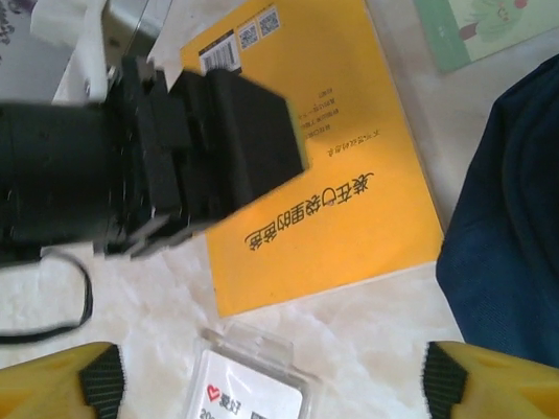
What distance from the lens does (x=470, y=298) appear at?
16.7 cm

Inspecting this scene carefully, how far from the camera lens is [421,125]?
0.23 metres

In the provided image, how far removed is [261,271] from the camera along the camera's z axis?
0.24 meters

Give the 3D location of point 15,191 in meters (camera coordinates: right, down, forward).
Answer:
(-0.084, -0.006, 0.127)

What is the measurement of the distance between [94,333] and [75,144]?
0.24 m

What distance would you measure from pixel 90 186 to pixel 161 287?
17.6cm

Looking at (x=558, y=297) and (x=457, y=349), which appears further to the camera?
(x=558, y=297)

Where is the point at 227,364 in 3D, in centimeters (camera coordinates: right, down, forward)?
(-3.3, 9.9, 26.2)

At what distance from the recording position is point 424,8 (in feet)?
0.78

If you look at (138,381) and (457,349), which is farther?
(138,381)

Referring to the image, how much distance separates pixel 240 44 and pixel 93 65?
14.9 cm

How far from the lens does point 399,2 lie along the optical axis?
9.73 inches

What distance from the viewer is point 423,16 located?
238mm

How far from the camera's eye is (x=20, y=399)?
0.07 m

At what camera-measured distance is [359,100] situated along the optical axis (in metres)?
0.23

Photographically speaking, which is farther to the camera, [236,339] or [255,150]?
[236,339]

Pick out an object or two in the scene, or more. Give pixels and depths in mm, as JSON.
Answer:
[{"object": "white packet", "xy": [251, 397], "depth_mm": 249}]

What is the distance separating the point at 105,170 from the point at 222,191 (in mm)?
42
